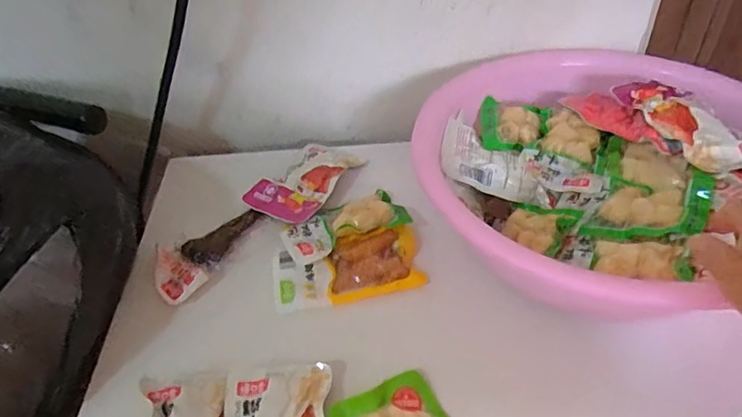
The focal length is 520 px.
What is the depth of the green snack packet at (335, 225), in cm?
52.0
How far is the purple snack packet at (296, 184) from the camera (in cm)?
57.6
